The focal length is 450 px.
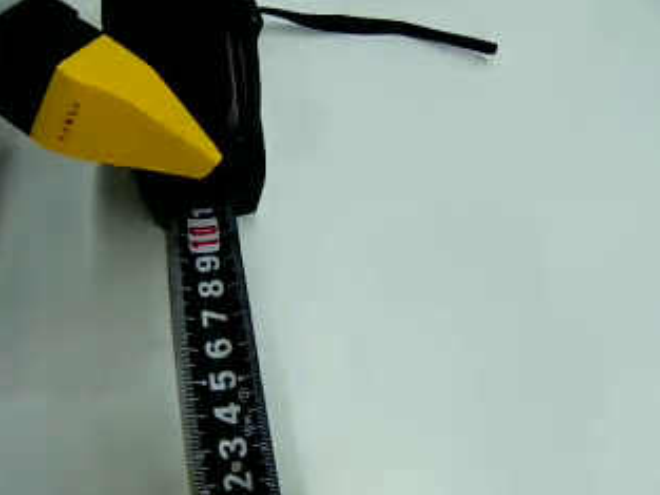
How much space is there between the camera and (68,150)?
98 millimetres

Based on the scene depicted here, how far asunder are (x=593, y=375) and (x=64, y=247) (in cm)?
21.4

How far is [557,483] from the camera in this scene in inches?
5.13

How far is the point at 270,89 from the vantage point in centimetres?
19.8

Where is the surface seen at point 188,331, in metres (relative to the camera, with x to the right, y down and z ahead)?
(-0.040, 0.024, 0.121)

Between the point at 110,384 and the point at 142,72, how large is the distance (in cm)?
9.7

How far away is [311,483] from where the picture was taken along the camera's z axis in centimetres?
12.2

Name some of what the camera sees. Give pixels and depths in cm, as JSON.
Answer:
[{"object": "tape", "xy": [199, 28], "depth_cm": 11.0}, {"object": "blade", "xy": [226, 407], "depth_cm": 11.2}]

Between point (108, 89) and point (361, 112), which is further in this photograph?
point (361, 112)

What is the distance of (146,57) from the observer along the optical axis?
0.111 metres

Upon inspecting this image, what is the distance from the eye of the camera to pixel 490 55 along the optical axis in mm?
239

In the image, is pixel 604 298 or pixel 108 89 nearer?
pixel 108 89

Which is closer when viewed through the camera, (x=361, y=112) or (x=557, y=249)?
(x=557, y=249)

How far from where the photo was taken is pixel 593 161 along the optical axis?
8.28 inches

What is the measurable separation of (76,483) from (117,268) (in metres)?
0.077

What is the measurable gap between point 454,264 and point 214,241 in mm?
88

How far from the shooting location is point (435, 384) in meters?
0.142

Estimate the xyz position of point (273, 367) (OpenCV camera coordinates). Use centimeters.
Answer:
(-1.8, 3.8, 13.8)
